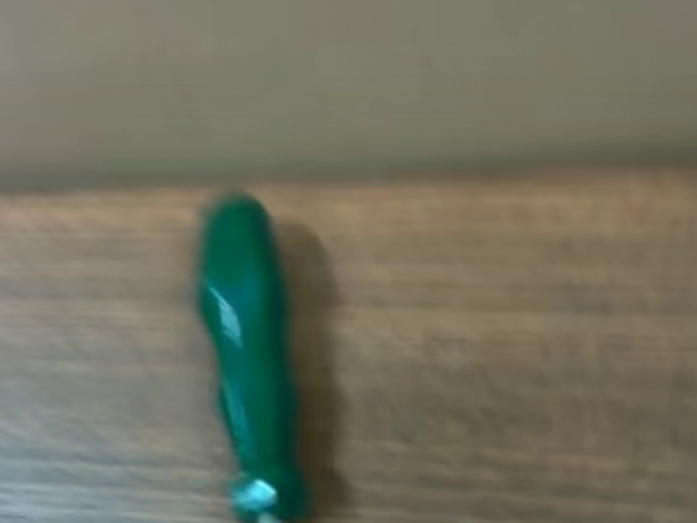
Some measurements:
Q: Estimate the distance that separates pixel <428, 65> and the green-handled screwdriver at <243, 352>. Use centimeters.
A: about 7.7 centimeters
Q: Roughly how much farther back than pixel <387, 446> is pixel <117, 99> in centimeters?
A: about 3.9 centimeters
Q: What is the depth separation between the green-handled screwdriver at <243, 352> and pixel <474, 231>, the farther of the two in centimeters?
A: about 2.4 centimeters
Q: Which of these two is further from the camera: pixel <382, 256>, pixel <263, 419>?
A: pixel <382, 256>
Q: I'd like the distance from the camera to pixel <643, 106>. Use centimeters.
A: about 17.5 centimeters
